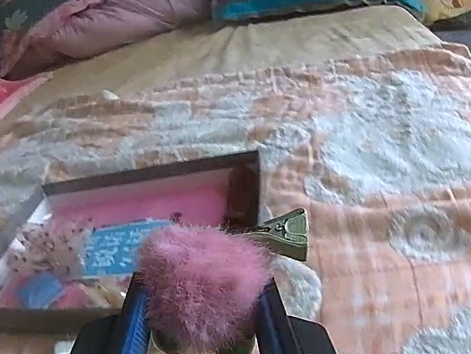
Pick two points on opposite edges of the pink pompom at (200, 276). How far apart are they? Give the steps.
Real span ≈ 3.5 cm
Opposite edges: (180, 344), (215, 229)
Span in the image = sqrt((215 - 180)^2 + (344 - 229)^2) = 120 px
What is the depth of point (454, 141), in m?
0.449
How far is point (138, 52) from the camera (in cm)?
130.2
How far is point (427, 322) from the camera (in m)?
0.273
